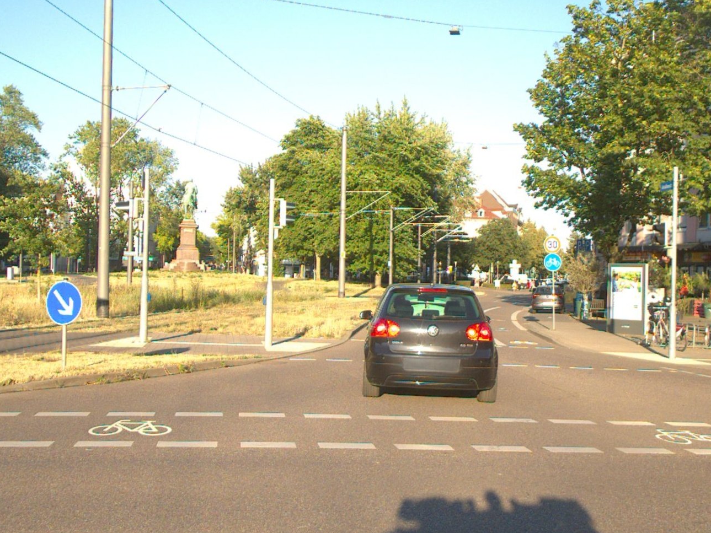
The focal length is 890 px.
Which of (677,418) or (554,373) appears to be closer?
(677,418)

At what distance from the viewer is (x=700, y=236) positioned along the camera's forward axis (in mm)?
52850

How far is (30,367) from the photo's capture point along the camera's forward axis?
13095 mm

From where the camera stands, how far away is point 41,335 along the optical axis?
65.2 ft

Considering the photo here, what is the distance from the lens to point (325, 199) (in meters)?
79.0

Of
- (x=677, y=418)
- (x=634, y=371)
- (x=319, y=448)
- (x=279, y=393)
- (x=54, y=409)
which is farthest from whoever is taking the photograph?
(x=634, y=371)

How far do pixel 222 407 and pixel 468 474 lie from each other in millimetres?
3921

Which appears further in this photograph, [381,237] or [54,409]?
[381,237]

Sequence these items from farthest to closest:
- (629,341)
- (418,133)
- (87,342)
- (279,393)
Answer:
1. (418,133)
2. (629,341)
3. (87,342)
4. (279,393)

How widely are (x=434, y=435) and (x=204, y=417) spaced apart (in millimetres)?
2397

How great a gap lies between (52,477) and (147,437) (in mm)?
1635

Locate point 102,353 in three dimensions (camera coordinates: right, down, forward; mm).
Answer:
(-4452, 1457, 15644)

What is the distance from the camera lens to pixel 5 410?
9.55 meters

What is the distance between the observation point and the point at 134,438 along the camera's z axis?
26.4 ft

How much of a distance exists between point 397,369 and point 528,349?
459 inches

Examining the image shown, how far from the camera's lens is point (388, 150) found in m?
78.4

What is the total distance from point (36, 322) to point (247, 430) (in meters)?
18.0

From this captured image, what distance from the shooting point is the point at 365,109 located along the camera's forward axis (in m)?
78.4

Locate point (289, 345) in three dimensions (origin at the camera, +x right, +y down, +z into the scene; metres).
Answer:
(-1.45, 1.64, 19.54)

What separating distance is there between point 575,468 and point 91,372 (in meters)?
7.62

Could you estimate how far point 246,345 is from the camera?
1916 cm

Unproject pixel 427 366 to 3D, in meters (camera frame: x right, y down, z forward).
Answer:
(0.86, 1.14, 10.66)

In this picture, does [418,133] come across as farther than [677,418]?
Yes
